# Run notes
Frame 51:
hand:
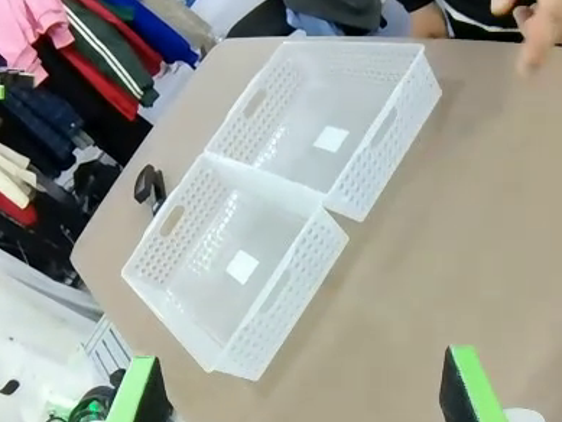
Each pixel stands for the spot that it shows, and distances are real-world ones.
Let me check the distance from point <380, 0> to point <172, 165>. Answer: 1.97 m.
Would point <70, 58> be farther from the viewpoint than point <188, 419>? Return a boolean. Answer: True
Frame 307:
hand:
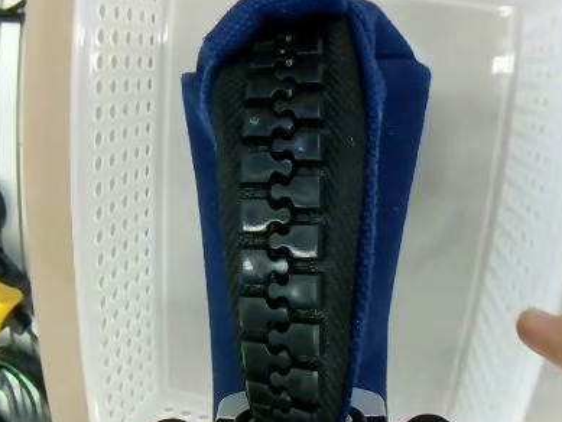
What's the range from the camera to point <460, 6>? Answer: 0.24 m.
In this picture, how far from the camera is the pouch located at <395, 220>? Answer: 0.13 m.
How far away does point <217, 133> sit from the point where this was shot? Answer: 0.09 m.
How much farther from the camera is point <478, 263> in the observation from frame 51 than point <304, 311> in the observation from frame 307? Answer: 0.39 m.
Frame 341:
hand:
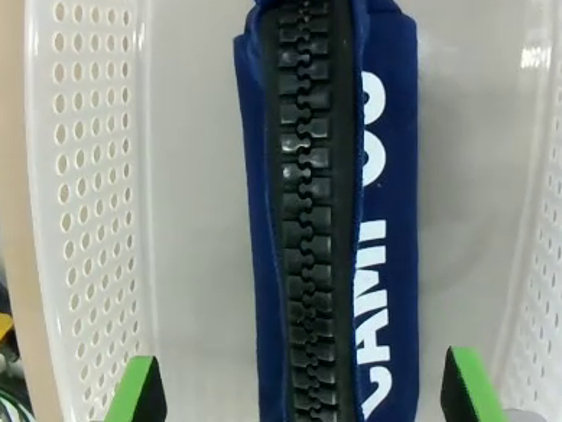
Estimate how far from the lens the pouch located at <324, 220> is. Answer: 0.15 m.
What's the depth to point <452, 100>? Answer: 0.21 m.
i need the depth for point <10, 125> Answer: 0.27 m.
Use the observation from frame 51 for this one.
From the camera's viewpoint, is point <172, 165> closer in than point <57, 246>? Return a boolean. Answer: True
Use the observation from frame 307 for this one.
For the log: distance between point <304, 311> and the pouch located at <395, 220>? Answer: 0.06 m.
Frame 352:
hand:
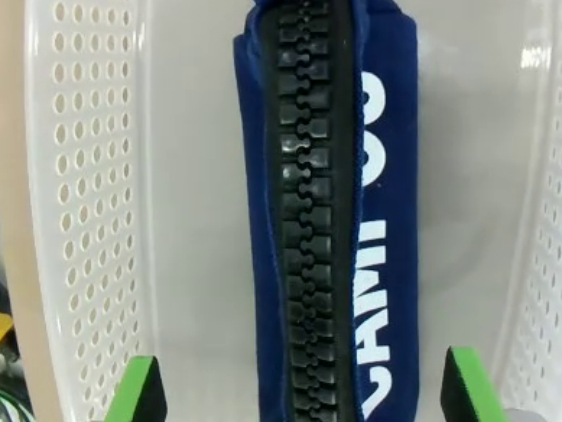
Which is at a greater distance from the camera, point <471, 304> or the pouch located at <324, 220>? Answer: Point <471, 304>.
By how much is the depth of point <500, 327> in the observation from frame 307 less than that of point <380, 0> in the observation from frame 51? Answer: 2.28 m.
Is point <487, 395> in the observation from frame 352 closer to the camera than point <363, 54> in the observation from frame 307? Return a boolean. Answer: False
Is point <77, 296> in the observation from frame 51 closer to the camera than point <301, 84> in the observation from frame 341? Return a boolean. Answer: False
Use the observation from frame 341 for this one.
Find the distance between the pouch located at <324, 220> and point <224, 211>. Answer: 0.11 m.
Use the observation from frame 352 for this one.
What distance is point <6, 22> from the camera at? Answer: 0.25 m.
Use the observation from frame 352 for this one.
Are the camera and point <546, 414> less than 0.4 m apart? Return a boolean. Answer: True
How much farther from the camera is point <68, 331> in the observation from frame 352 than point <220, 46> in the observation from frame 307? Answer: 0.12 m.
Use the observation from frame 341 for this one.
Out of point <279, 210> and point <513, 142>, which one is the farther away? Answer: Point <513, 142>.
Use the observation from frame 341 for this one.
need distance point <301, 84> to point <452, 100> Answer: 0.10 m.
